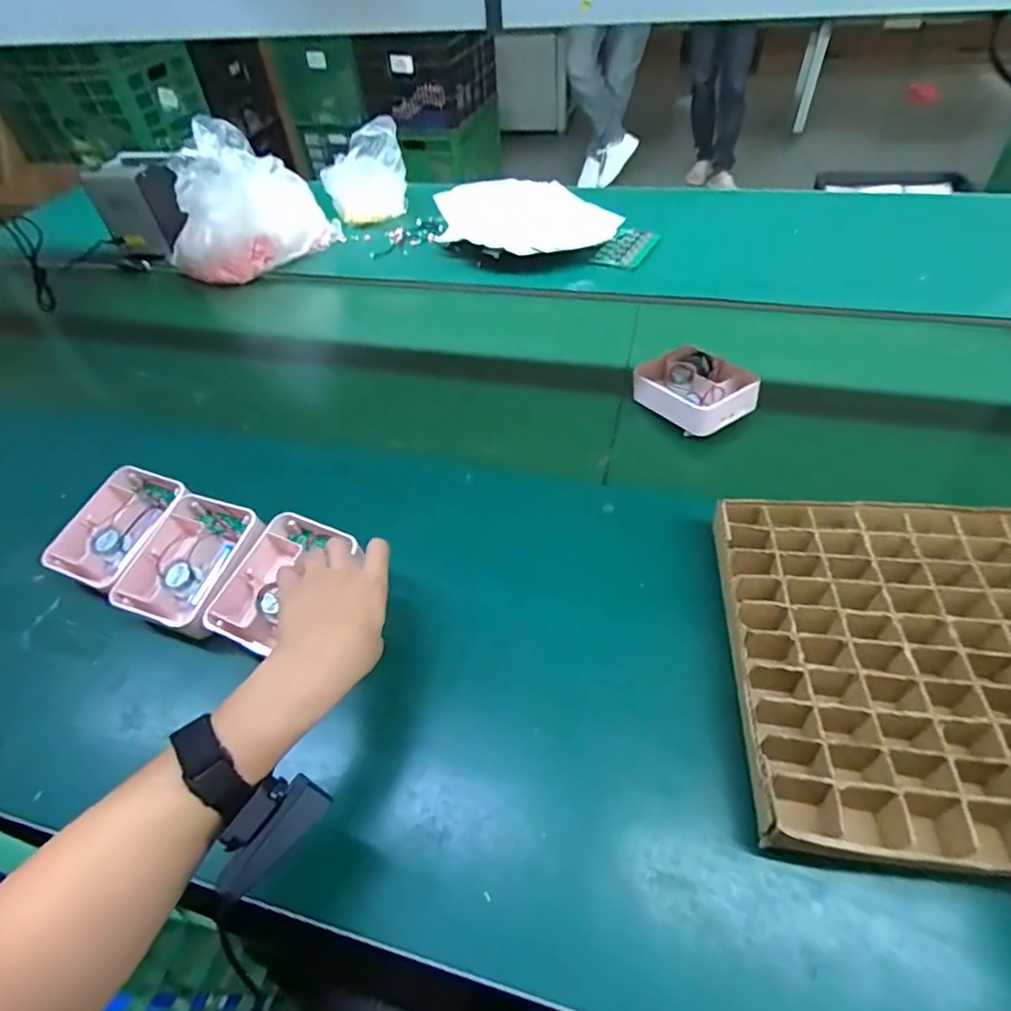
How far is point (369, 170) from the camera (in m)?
1.05
